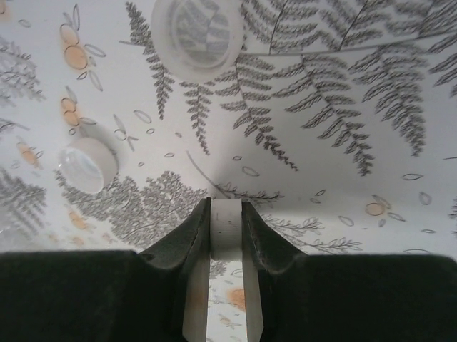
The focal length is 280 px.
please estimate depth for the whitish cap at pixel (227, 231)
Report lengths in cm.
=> 12.9
